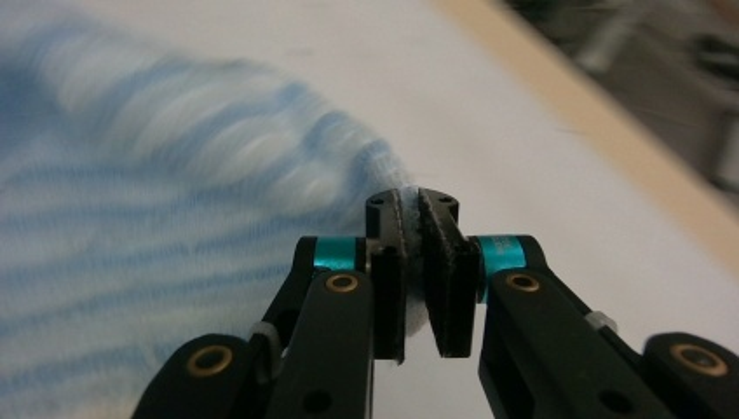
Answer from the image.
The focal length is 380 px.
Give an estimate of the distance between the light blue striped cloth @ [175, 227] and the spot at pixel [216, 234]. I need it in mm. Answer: 11 millimetres
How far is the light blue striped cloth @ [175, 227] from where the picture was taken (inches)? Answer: 4.2 inches
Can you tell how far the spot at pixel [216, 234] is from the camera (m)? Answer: 0.107 metres
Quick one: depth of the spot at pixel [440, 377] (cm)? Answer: 13.0 centimetres
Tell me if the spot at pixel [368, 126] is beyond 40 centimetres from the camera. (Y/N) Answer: N
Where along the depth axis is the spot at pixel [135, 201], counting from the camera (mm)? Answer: 107 millimetres
